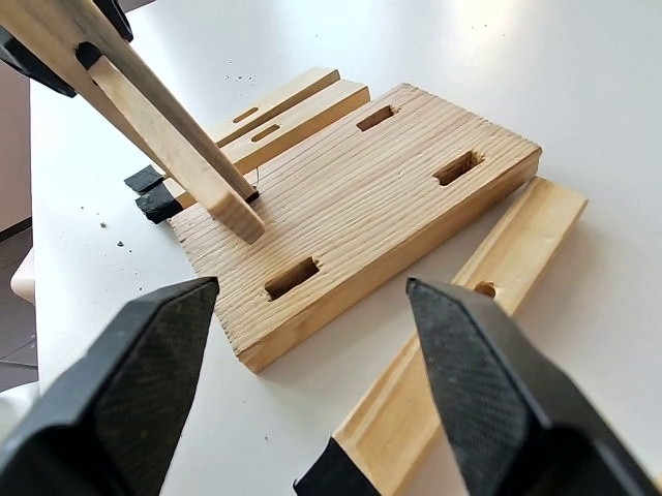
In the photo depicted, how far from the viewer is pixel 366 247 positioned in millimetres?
163

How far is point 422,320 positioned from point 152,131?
0.417 ft

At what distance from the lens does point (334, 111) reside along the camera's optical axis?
0.252 m

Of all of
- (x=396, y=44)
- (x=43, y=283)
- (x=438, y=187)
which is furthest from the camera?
(x=396, y=44)

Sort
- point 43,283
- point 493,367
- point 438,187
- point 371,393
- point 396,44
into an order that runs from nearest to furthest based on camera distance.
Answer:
point 493,367
point 371,393
point 438,187
point 43,283
point 396,44

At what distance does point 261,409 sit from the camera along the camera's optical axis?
15.6 centimetres

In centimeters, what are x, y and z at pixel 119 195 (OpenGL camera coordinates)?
(-18.7, 6.4, -28.6)

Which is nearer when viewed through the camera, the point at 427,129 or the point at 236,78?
the point at 427,129

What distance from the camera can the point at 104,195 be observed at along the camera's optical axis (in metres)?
0.290

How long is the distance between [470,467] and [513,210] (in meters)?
0.142

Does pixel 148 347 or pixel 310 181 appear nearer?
pixel 148 347

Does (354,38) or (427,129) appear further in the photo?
(354,38)

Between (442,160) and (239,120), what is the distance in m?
0.188

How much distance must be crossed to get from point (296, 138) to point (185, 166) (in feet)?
0.453

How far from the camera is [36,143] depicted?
14.96 inches

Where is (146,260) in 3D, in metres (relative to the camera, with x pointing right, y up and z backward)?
(-0.133, 0.004, -0.234)

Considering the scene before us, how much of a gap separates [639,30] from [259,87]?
1.203 ft

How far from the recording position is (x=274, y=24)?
16.83 inches

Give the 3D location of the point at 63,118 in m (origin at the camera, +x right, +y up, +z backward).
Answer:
(-0.336, 0.191, -0.400)

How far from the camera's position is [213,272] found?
17.5 cm

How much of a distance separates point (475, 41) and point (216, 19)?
39.3cm

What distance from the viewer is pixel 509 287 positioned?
148 mm

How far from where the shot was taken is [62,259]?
25.5cm
